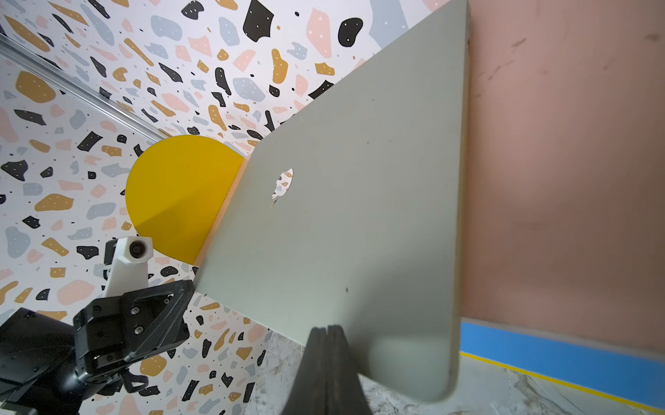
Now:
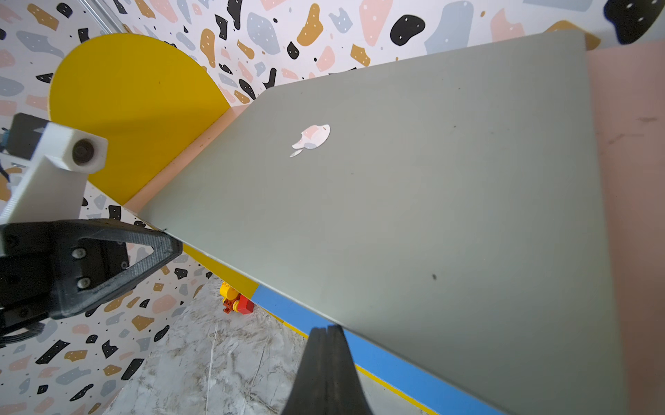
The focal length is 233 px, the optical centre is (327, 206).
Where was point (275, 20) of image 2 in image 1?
[252, 75]
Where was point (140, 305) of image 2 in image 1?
[238, 339]
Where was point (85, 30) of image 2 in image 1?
[138, 146]
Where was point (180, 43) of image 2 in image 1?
[197, 123]
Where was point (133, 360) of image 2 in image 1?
[247, 384]
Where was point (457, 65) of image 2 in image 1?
[378, 56]
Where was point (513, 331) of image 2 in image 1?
[405, 263]
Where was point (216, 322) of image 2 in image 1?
hidden
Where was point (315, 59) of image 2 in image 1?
[293, 89]
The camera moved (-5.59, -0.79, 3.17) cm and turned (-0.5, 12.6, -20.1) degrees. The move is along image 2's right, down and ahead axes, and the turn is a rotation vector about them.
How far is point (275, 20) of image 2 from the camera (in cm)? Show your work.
In image 1: (252, 75)
Lens distortion: small, but non-square pixels can throw off triangulation
Depth by eye ≈ 33.5 cm
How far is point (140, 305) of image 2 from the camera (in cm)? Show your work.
In image 1: (238, 339)
Lens distortion: small, but non-square pixels can throw off triangulation
Depth by eye ≈ 67.0 cm
